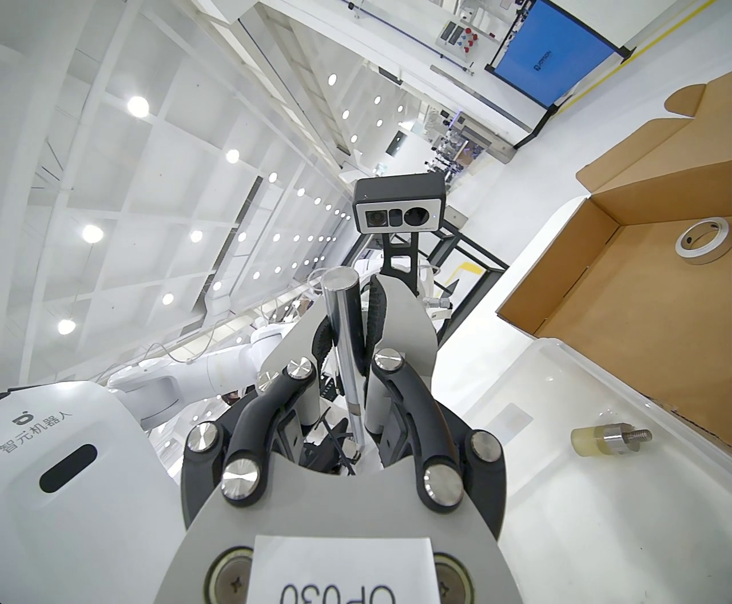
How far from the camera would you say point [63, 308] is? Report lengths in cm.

290.2 cm.

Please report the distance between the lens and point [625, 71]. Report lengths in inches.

78.9 in.

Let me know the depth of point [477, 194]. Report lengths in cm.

443.8 cm.

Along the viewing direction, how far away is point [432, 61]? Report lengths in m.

3.297 m.

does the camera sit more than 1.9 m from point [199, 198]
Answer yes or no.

Yes.

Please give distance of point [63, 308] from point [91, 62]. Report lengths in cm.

250.8 cm.

